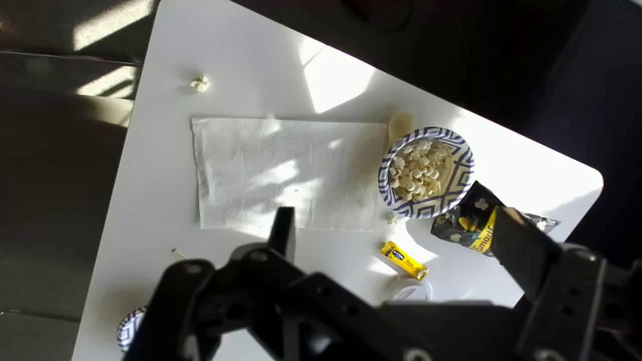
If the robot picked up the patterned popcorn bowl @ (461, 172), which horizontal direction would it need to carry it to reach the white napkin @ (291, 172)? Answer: left
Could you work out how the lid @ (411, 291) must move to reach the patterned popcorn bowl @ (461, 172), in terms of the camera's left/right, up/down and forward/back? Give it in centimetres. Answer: 5.2cm to the right, 21.8cm up and 11.0cm back
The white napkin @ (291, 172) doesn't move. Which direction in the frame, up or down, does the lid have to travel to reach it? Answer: up
